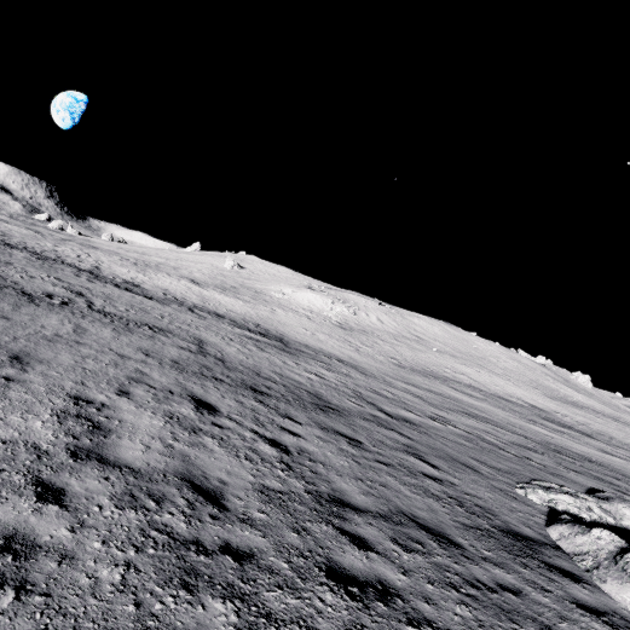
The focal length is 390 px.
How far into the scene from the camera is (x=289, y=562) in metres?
4.59

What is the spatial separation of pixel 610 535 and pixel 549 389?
52697 millimetres

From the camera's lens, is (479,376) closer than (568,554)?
No

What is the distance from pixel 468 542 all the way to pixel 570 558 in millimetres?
2494

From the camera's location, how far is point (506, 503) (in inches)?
381

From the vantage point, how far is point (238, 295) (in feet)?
159

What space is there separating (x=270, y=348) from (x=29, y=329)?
13.3 m

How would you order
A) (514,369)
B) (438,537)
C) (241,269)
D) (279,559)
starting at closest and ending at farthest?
(279,559) < (438,537) < (514,369) < (241,269)

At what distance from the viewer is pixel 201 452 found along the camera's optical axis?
270 inches

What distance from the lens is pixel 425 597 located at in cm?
477

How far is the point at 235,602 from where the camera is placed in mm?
3703

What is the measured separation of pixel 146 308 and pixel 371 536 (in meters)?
19.7

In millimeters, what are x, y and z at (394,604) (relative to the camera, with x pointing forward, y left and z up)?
(4468, -919, -3373)

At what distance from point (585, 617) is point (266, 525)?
15.6 feet

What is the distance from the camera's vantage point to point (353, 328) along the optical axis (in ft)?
164

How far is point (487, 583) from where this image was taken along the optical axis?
5635 mm

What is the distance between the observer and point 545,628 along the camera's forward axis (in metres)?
4.98

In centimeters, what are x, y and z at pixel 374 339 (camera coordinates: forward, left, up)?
(4772, -715, -307)

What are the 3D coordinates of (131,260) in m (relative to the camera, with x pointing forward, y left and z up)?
(52.74, 25.52, 7.42)

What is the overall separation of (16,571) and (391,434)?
1088 cm

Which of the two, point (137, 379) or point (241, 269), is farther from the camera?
point (241, 269)

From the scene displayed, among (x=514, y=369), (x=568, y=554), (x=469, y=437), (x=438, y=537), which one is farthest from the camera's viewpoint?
(x=514, y=369)

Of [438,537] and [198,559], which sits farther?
[438,537]
